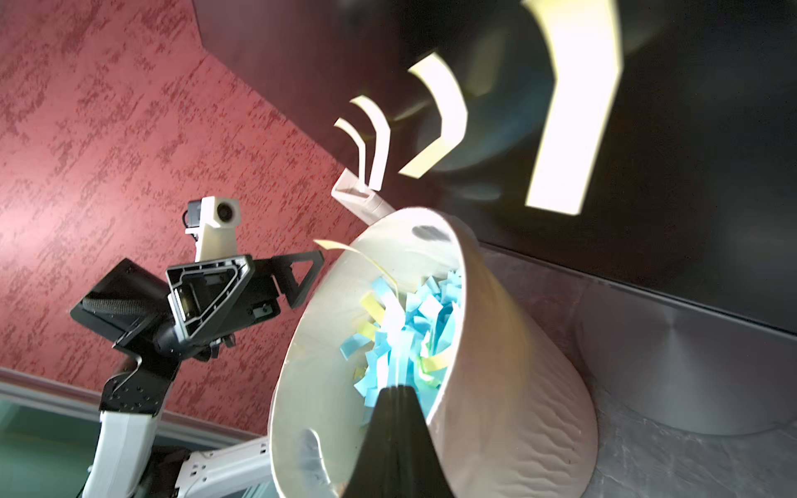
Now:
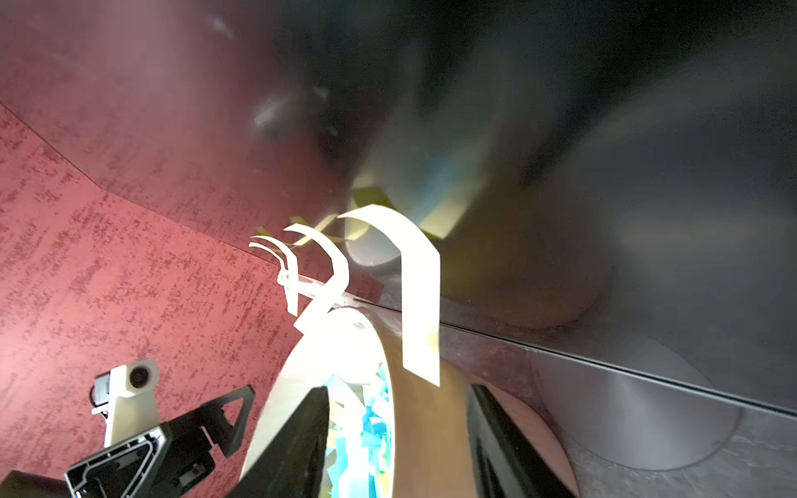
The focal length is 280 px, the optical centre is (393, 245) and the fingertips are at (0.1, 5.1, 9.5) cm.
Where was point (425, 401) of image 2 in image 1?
[491, 295]
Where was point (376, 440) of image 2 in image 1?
[418, 334]
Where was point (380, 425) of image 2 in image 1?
[423, 324]
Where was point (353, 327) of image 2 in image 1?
[412, 234]
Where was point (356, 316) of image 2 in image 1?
[426, 218]
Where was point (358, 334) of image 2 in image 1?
[414, 242]
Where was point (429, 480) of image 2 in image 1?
[487, 356]
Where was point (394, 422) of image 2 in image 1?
[466, 296]
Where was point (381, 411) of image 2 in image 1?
[430, 310]
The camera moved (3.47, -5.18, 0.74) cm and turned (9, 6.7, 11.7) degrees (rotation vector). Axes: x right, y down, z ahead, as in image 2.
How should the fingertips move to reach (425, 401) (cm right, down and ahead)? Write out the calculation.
In image 1: (491, 295)
Lens distortion: small, but non-square pixels can throw off triangulation
Depth by eye ≈ 20.7 cm
Right of the camera ≈ 2.4 cm
Down from the camera ≈ 10.8 cm
From the fingertips = (right, down, depth) - fingertips = (2.4, 10.8, 20.7) - (0.1, 5.1, 9.5) = (2.3, 5.7, 11.2) cm
Between the fingers? no
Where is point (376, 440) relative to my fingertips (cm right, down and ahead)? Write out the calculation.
In image 1: (418, 334)
Lens distortion: small, but non-square pixels can throw off triangulation
Depth by eye ≈ 28.4 cm
Right of the camera ≈ -1.8 cm
Down from the camera ≈ 18.6 cm
From the fingertips = (right, down, depth) - fingertips = (-1.8, 18.6, 28.4) - (0.1, 5.1, 9.5) = (-1.9, 13.5, 18.9) cm
Between the fingers? no
